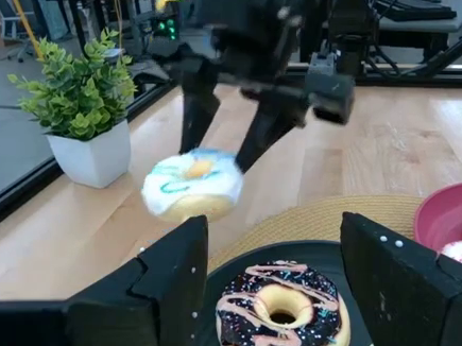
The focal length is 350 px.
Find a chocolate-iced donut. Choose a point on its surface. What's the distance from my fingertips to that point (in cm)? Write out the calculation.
Where the fingertips would meet: at (271, 223), depth ≈ 11.0 cm
Chocolate-iced donut: at (280, 291), depth ≈ 22.8 cm
Ahead = object depth - fingertip depth = 22.8 - 11.0 = 11.8 cm
Right of the fingertips ≈ 1.7 cm
Down from the fingertips ≈ 6.6 cm
Straight-line distance = sqrt(ahead^2 + right^2 + down^2) = sqrt(11.8^2 + 1.7^2 + 6.6^2) = 13.6 cm
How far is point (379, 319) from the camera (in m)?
0.081
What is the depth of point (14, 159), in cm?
221.5
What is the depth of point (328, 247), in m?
0.279
